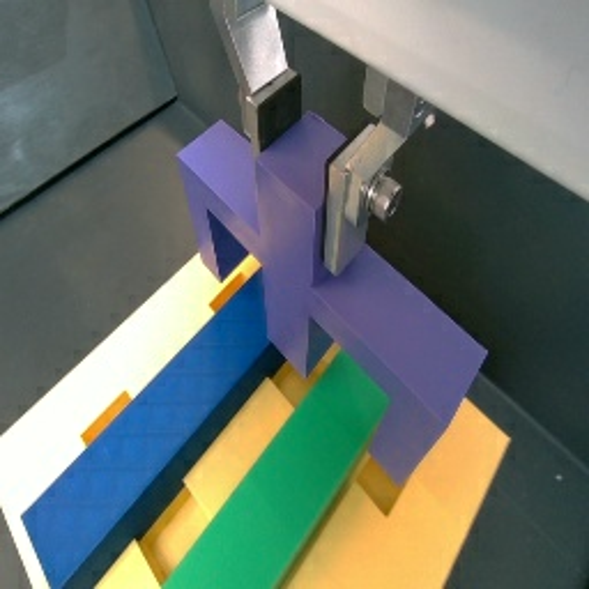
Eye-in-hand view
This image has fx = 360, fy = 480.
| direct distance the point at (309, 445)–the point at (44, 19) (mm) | 452 |
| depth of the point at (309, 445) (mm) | 190 |
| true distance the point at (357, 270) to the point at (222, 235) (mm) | 94 |
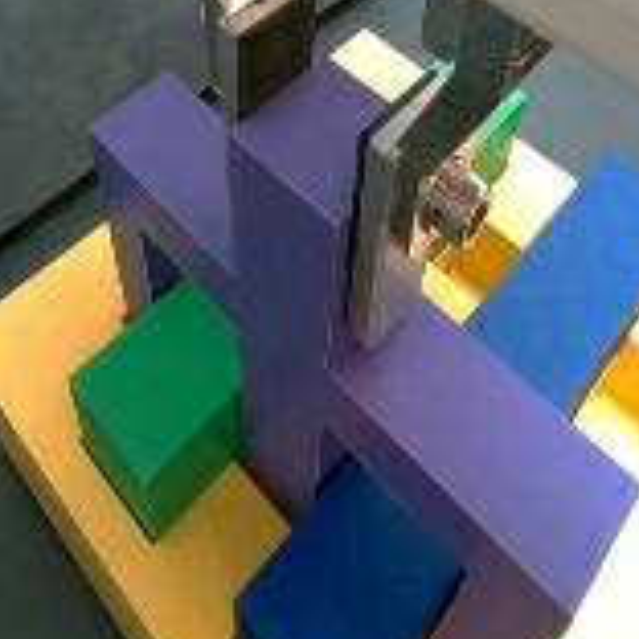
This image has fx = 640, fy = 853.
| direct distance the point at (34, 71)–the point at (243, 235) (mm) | 231 |
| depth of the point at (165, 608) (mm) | 179 |
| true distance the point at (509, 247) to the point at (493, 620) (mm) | 153 |
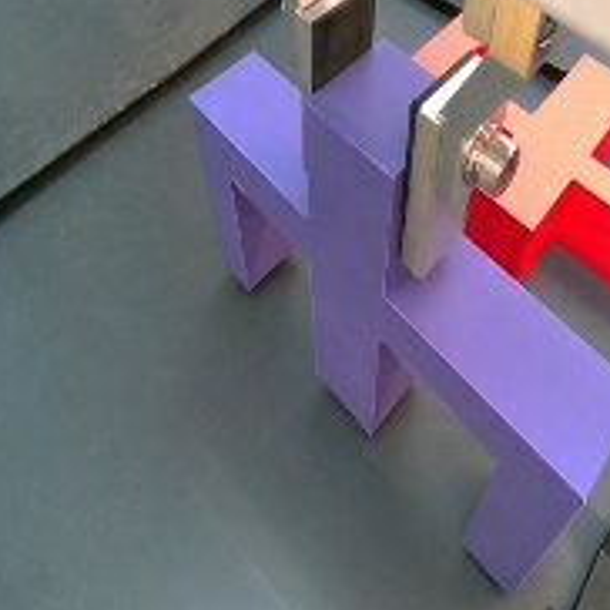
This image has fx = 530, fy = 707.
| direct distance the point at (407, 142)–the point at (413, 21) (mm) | 238 |
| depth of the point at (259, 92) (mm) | 191 |
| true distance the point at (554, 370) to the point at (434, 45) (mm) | 173 |
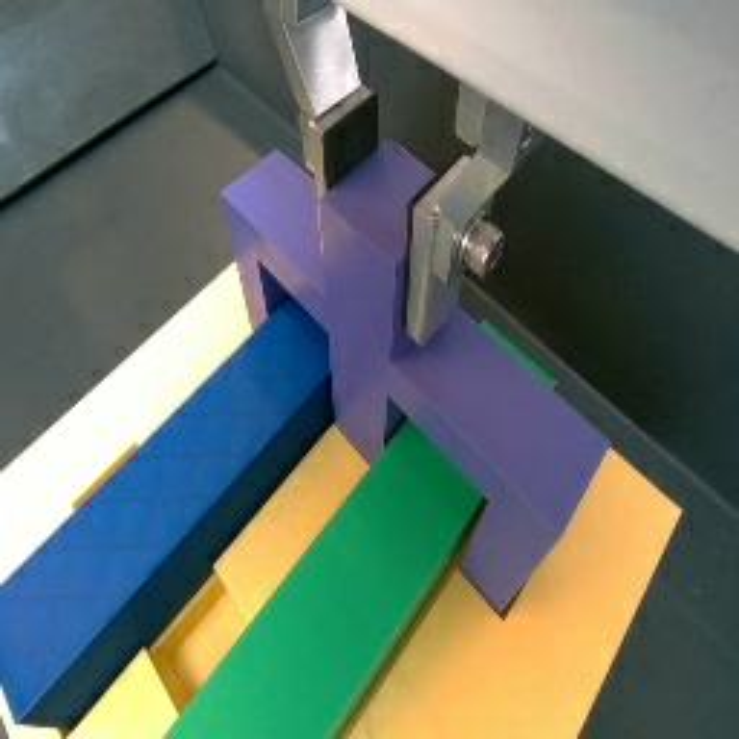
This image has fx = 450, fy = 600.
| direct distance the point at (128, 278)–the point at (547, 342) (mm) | 292 |
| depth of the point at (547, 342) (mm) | 287 |
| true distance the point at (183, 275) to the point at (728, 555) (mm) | 354 |
